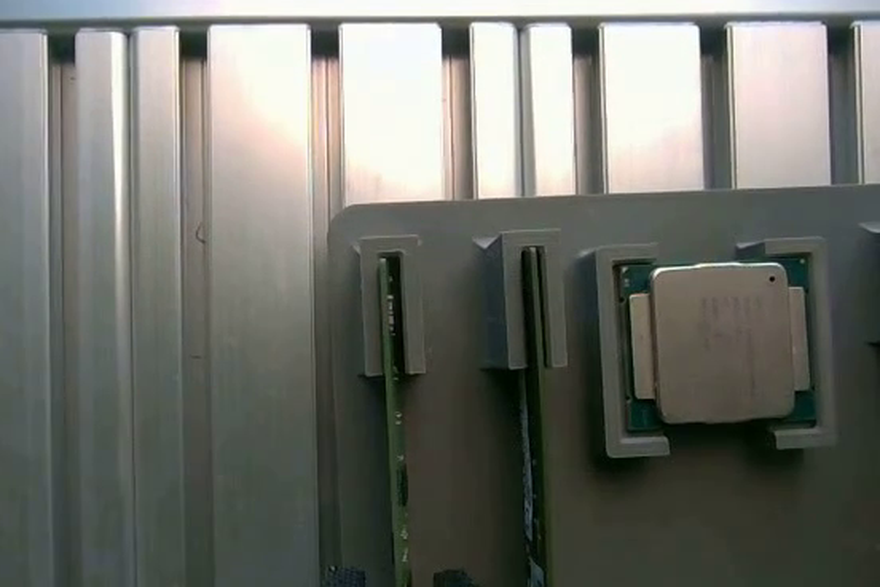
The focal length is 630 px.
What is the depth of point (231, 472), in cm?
18.4
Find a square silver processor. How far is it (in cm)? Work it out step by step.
Pixel: (722, 315)
Edges: (718, 263), (727, 421)
Apparent span = √((727 - 718)² + (421 - 263)²) = 158 px
Actual span ≈ 4.3 cm
Distance = focal length · actual span / apparent span = 630 · 4.3 / 158 = 17.1 cm
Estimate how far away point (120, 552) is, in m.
0.183
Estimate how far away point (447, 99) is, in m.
0.192
